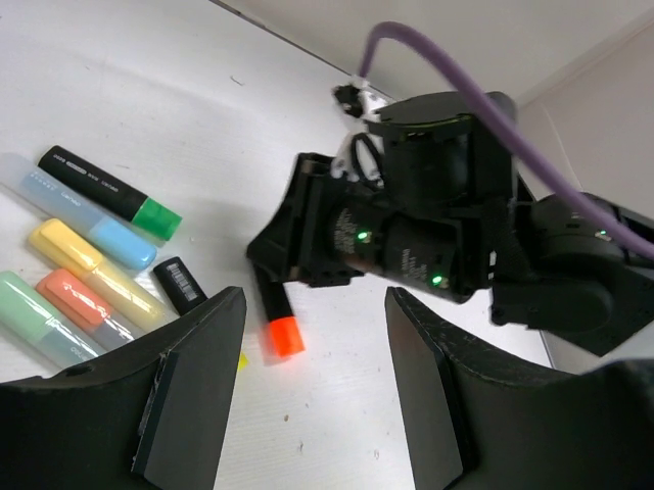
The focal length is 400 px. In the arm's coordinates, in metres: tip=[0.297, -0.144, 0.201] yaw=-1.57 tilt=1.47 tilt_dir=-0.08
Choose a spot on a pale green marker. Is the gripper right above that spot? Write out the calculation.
Pale green marker: pixel (28, 315)
Where the gripper would land: (149, 388)
Gap right in the picture ≈ -0.084 m
Gap up in the picture ≈ 0.028 m
Picture right, in the arm's axes = (cos(yaw), sin(yaw)) = (cos(-1.57), sin(-1.57)) = (0.001, -1.000)
Picture up, in the arm's axes = (-sin(yaw), cos(yaw)) = (1.000, 0.001)
Move = gap right × picture right + gap up × picture up = -0.084 × (0.001, -1.000) + 0.028 × (1.000, 0.001) = (0.028, 0.084) m
Target = tip + move = (0.297, -0.144) + (0.028, 0.084) = (0.325, -0.060) m
Length of the move = √(0.028² + 0.084²) = 0.089 m
Lined up (within 0.02 m)? 0.089 ≥ 0.02, so no
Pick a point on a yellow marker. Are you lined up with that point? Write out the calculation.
Yellow marker: pixel (53, 239)
Where the gripper would land: (149, 388)
Gap right in the picture ≈ -0.088 m
Gap up in the picture ≈ 0.081 m
Picture right, in the arm's axes = (cos(yaw), sin(yaw)) = (cos(-1.57), sin(-1.57)) = (0.001, -1.000)
Picture up, in the arm's axes = (-sin(yaw), cos(yaw)) = (1.000, 0.001)
Move = gap right × picture right + gap up × picture up = -0.088 × (0.001, -1.000) + 0.081 × (1.000, 0.001) = (0.081, 0.088) m
Target = tip + move = (0.297, -0.144) + (0.081, 0.088) = (0.378, -0.056) m
Length of the move = √(0.081² + 0.088²) = 0.120 m
Lined up (within 0.02 m)? 0.120 ≥ 0.02, so no
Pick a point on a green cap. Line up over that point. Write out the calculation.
Green cap: pixel (155, 218)
Where the gripper would land: (149, 388)
Gap right in the picture ≈ -0.030 m
Gap up in the picture ≈ 0.124 m
Picture right, in the arm's axes = (cos(yaw), sin(yaw)) = (cos(-1.57), sin(-1.57)) = (0.001, -1.000)
Picture up, in the arm's axes = (-sin(yaw), cos(yaw)) = (1.000, 0.001)
Move = gap right × picture right + gap up × picture up = -0.030 × (0.001, -1.000) + 0.124 × (1.000, 0.001) = (0.124, 0.030) m
Target = tip + move = (0.297, -0.144) + (0.124, 0.030) = (0.421, -0.114) m
Length of the move = √(0.124² + 0.030²) = 0.128 m
Lined up already (within 0.02 m)? 0.128 ≥ 0.02, so no
